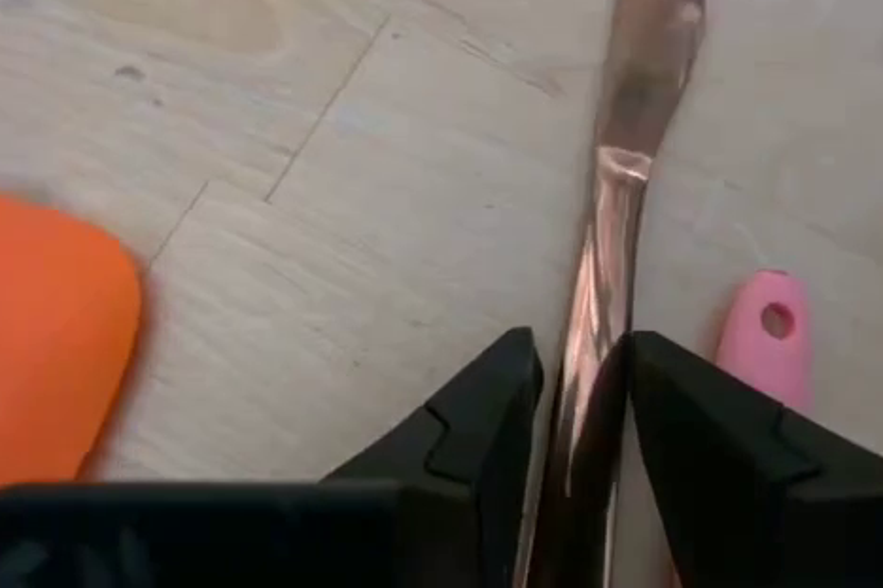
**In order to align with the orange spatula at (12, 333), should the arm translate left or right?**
left

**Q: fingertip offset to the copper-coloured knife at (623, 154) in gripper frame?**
right 0.3 inches, up 1.3 inches and forward 0.5 inches

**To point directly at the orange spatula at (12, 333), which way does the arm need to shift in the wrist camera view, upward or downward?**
up

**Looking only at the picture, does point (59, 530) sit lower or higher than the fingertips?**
lower

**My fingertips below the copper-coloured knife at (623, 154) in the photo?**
yes

